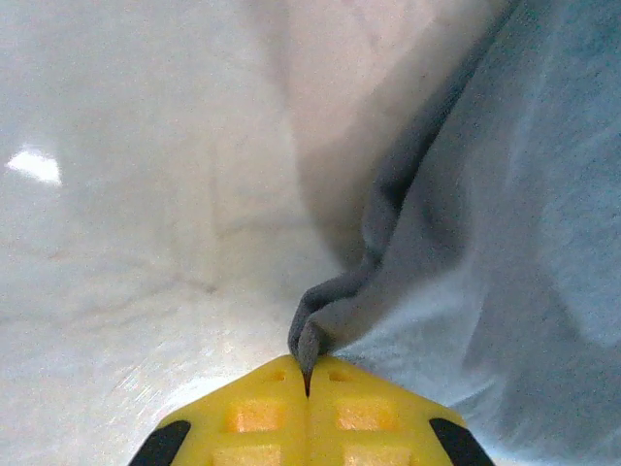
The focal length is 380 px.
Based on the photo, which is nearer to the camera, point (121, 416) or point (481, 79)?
point (481, 79)

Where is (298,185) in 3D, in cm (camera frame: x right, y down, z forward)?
(-0.1, -1.1, 8.5)

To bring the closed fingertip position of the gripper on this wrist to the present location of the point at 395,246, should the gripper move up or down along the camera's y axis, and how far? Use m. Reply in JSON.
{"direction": "up", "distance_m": 0.032}

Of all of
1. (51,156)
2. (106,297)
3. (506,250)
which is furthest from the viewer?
(506,250)

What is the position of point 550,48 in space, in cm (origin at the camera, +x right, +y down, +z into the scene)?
(5.2, -3.9, 8.0)

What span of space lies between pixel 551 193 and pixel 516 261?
23 mm

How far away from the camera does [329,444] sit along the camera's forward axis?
5.7 cm

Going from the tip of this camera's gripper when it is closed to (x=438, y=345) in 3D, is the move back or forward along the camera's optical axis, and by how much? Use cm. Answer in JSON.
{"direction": "forward", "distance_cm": 2.5}

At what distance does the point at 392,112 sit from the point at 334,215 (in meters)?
0.03

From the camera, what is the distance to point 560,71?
8.4 centimetres

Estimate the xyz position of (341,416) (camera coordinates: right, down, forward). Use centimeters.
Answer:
(0.7, 3.4, 7.1)

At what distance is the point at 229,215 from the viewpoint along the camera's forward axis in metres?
0.09

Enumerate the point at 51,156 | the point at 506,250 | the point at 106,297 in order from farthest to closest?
the point at 506,250
the point at 106,297
the point at 51,156

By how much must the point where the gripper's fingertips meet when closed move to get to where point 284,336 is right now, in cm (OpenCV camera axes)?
(-0.7, -0.5, 2.1)

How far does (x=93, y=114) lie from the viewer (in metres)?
0.07

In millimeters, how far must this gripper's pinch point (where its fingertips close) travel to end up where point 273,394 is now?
23

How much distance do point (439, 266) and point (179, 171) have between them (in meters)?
0.06

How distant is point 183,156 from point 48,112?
0.075 ft

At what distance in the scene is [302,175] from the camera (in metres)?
0.08

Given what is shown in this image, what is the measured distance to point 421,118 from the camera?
8.4 cm

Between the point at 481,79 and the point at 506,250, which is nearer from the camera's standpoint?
the point at 481,79

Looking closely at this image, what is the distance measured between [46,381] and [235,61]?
9.3 centimetres

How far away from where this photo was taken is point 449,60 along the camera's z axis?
0.08 m

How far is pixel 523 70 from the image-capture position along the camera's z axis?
0.08 meters

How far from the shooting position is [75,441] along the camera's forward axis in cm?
11.6

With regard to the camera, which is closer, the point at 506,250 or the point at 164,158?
the point at 164,158

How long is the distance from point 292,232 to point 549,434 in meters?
0.17
